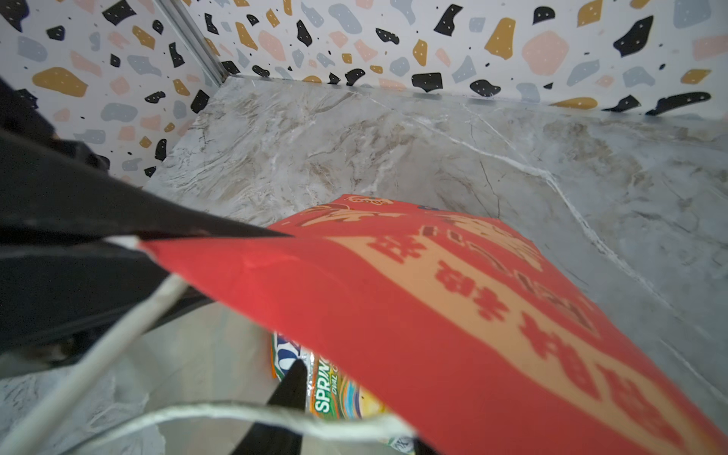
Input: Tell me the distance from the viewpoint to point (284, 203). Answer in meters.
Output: About 0.422 m
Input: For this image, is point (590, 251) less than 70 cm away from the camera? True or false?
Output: True
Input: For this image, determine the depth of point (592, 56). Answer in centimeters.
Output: About 34.8 cm
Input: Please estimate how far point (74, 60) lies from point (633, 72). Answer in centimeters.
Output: About 87.7 cm
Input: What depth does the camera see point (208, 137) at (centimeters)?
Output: About 53.9 cm
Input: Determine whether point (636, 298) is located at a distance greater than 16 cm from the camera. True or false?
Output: True
